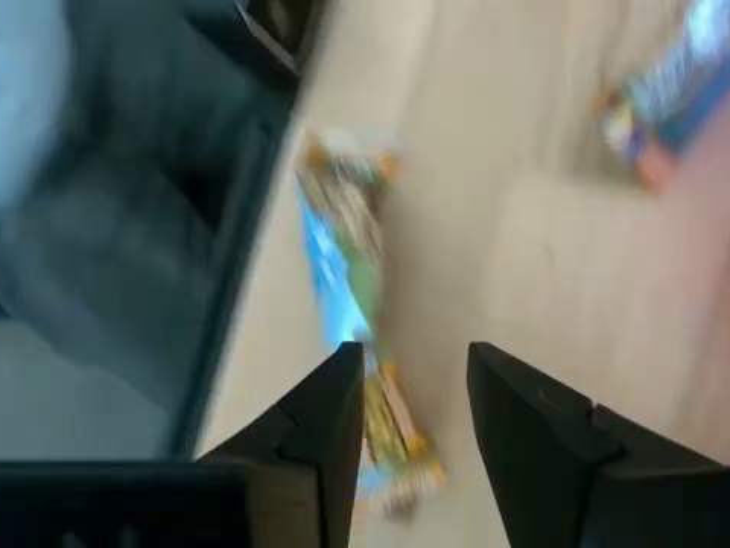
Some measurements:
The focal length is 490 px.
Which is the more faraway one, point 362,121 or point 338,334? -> point 362,121
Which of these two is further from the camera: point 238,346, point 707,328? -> point 238,346
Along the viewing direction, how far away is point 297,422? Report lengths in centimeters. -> 6.7
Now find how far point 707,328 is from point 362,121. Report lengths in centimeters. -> 14.0
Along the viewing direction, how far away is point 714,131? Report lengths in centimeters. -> 15.6
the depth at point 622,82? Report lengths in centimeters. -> 16.6
